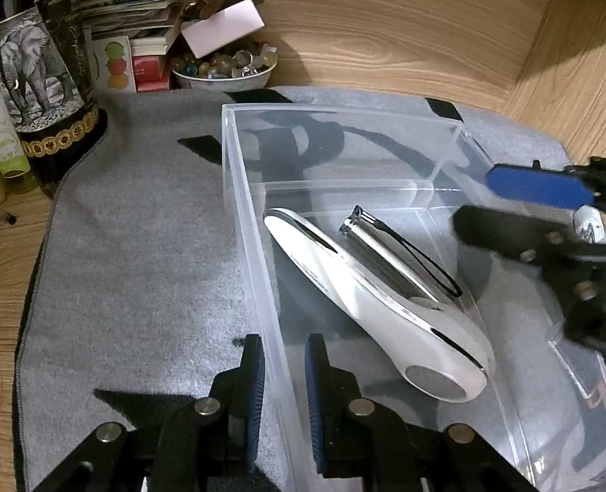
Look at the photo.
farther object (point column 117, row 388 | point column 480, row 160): point column 480, row 160
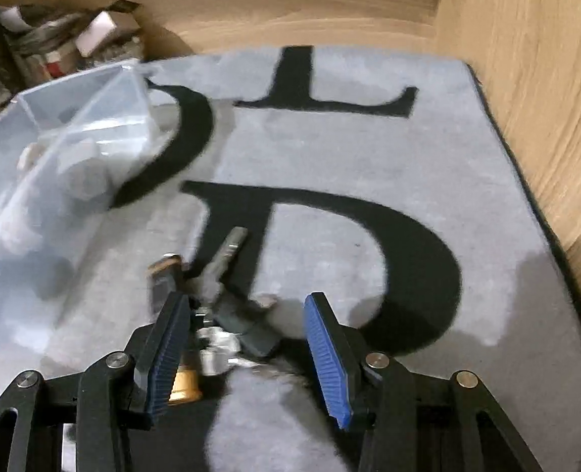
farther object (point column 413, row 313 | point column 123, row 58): point column 123, row 58
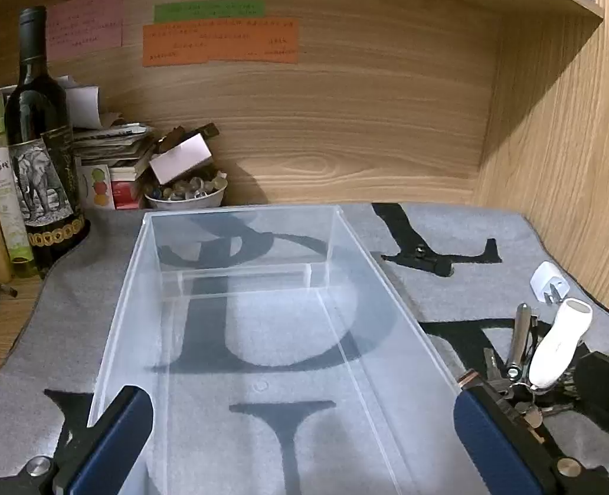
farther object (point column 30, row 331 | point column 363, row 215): point column 363, row 215
